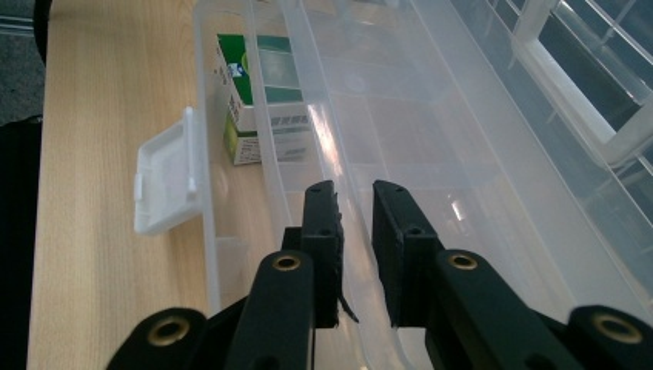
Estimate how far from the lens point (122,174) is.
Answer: I'd estimate 27.2 centimeters.
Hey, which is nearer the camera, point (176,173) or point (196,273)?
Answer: Point (176,173), I think.
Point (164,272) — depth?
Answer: 24.4 centimeters or so.
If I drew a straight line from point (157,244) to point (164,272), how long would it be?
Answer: roughly 2.2 centimeters
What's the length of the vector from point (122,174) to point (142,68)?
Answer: roughly 13.0 centimeters
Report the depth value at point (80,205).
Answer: About 24.8 centimeters.
